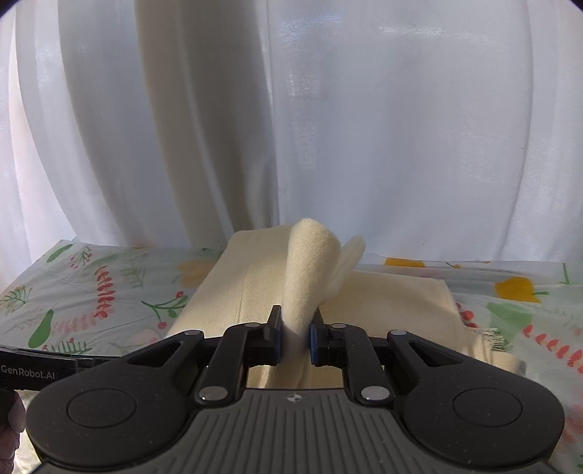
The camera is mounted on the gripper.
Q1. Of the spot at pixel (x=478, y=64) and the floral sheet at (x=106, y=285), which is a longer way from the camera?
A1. The floral sheet at (x=106, y=285)

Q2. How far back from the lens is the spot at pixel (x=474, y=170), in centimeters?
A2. Approx. 27.6 centimeters

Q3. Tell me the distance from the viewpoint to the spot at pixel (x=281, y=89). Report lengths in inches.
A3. Approx. 11.1 inches

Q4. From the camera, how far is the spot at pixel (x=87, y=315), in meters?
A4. Approx. 0.306 meters

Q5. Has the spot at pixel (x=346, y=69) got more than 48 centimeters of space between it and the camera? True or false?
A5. False

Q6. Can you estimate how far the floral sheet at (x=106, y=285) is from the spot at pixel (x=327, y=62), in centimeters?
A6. Approx. 43.6 centimeters

